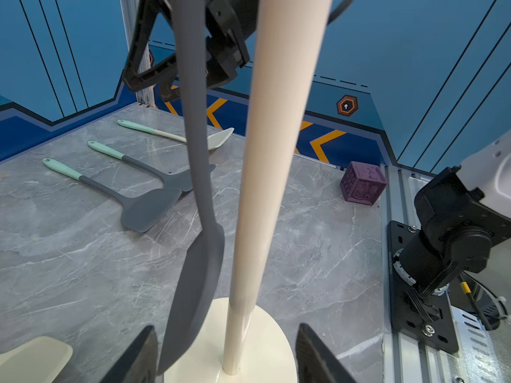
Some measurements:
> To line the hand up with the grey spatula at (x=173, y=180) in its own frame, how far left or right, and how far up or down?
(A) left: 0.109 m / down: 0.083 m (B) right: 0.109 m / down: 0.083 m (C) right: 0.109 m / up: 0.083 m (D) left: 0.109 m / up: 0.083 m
A
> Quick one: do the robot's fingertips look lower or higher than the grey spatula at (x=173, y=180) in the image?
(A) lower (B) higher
A
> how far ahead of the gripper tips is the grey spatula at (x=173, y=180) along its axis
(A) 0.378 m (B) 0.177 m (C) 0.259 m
A
